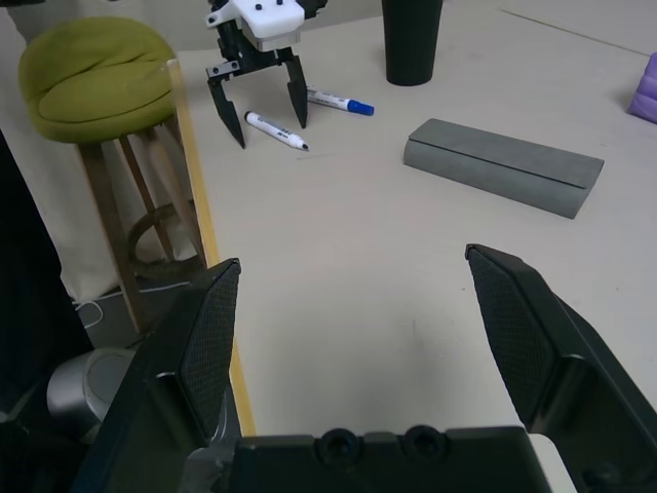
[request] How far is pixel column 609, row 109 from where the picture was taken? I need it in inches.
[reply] Looks like 17.1 inches.
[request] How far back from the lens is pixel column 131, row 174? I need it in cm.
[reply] The camera is 111.6 centimeters from pixel column 131, row 174.
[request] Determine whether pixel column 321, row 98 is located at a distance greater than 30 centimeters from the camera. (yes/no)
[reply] Yes.
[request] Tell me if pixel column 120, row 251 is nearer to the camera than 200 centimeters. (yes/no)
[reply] Yes.
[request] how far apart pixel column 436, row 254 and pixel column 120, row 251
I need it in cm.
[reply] That's roughly 100.2 centimeters.
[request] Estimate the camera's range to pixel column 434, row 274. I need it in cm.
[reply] It's roughly 28.7 centimeters from the lens.
